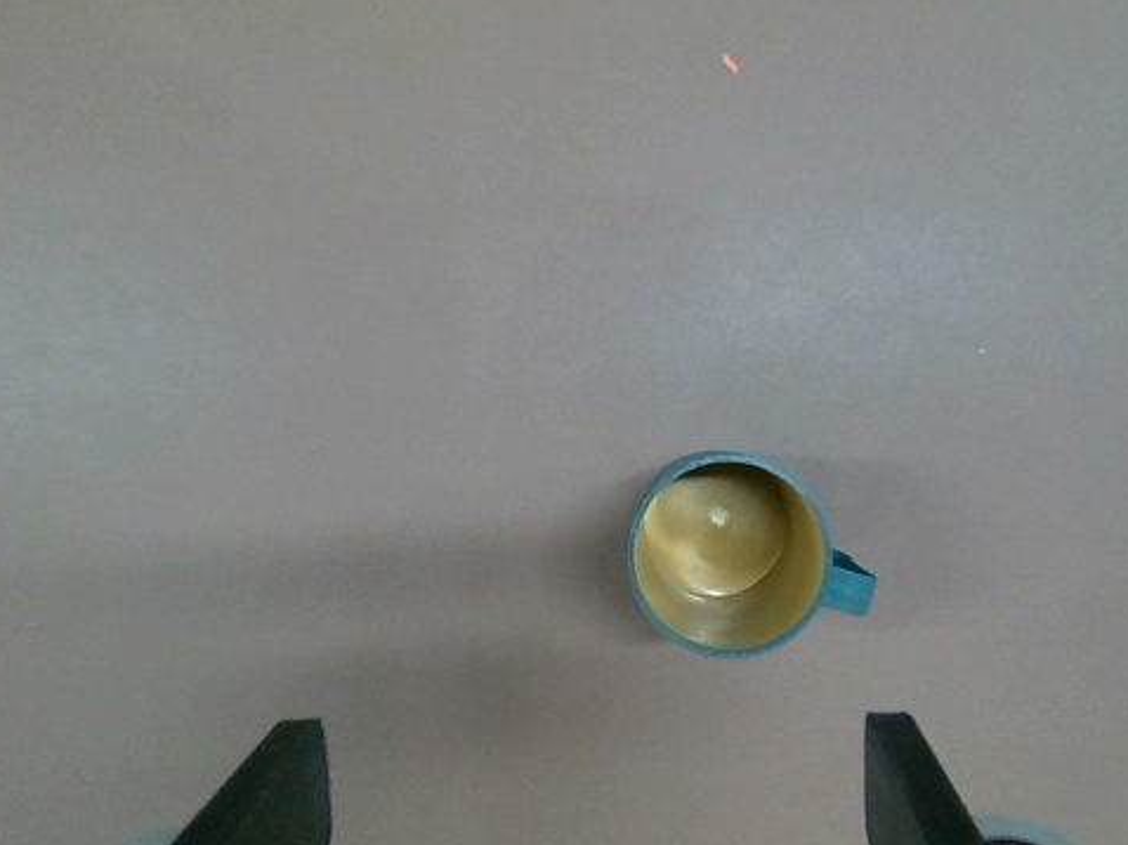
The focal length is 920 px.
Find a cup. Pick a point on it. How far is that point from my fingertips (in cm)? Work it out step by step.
Where the fingertips would meet: at (597, 732), depth: about 16.4 cm
Cup: at (737, 562), depth: about 46.0 cm
Ahead = object depth - fingertip depth = 46.0 - 16.4 = 29.6 cm
Right of the fingertips: about 5.1 cm
Down from the fingertips: about 2.2 cm
Straight-line distance = sqrt(ahead^2 + right^2 + down^2) = sqrt(29.6^2 + 5.1^2 + 2.2^2) = 30.1 cm
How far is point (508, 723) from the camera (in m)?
0.464
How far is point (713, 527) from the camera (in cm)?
46.1
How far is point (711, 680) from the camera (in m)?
0.462
